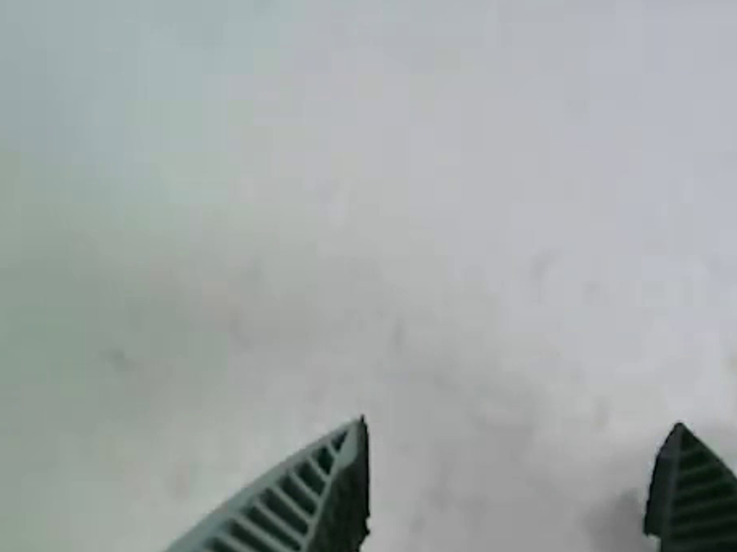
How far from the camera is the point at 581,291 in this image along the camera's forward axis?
25.1 cm

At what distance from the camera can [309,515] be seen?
105 mm

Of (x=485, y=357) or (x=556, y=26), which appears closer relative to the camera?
(x=485, y=357)

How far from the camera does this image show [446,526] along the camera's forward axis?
9.04 inches

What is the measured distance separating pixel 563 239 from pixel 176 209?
140mm

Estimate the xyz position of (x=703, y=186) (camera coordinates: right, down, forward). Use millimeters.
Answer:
(121, -32, 260)

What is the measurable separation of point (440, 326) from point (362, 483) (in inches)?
5.27

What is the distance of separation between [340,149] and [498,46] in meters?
0.074

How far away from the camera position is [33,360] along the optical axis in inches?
10.08

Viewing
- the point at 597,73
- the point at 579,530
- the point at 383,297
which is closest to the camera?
the point at 579,530

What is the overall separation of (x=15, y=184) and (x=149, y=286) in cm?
6.6

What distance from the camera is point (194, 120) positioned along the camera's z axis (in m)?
0.282

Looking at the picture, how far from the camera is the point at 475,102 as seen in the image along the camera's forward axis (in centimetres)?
27.7

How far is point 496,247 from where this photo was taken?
258 mm

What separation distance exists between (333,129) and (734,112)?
0.150 metres

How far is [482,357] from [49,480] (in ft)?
0.486

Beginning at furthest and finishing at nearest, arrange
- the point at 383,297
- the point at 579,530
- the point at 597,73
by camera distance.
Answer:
1. the point at 597,73
2. the point at 383,297
3. the point at 579,530

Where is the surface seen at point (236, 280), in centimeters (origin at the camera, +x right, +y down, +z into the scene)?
(-4.6, 0.2, 26.1)

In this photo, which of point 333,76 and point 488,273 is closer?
point 488,273

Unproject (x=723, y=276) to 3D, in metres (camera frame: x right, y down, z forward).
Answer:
(0.124, 0.000, 0.249)

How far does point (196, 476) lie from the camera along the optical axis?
240 mm

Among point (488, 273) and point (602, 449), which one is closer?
point (602, 449)

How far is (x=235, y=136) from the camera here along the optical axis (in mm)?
279
